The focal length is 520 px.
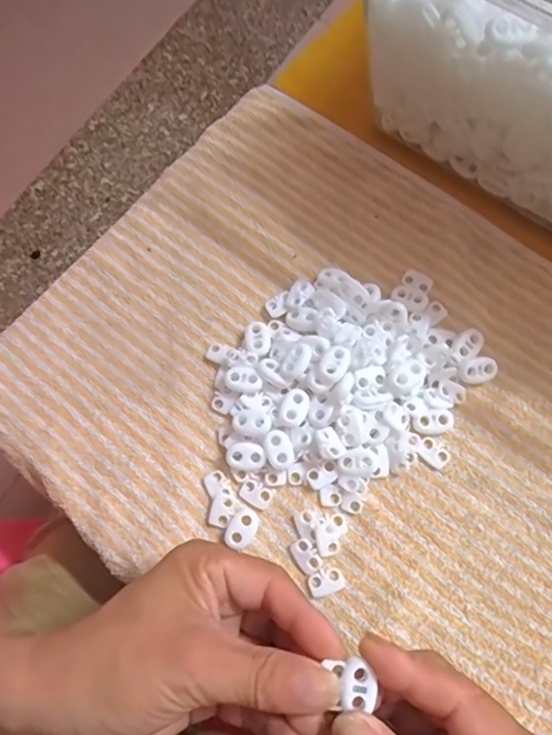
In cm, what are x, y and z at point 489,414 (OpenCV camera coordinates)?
(12.2, 2.7, 29.6)

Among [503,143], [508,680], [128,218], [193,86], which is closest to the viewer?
[508,680]

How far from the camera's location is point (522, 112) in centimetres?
26.1

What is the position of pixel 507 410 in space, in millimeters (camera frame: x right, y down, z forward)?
(133, 24, 295)

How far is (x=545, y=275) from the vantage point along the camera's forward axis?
1.057ft

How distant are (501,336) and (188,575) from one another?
223mm

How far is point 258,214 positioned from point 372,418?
16.0 centimetres

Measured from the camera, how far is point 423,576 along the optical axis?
275 mm

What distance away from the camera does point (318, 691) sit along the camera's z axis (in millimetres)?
206

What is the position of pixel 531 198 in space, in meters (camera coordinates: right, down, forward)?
(0.152, -0.101, 0.307)

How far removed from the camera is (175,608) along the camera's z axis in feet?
0.726

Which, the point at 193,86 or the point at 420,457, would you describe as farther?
the point at 193,86

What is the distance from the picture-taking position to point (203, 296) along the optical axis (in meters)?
0.330

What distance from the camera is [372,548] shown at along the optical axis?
0.281m

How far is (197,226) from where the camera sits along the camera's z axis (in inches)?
13.67

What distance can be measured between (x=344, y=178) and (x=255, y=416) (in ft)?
0.581

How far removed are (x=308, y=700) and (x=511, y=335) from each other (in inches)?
8.90

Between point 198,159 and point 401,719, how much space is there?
350 mm

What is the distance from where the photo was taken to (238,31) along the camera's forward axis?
1054 millimetres

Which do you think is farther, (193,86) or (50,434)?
(193,86)

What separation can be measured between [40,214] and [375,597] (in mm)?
918

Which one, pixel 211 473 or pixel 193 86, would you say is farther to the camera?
pixel 193 86

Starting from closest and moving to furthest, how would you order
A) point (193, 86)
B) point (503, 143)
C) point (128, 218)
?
point (503, 143)
point (128, 218)
point (193, 86)
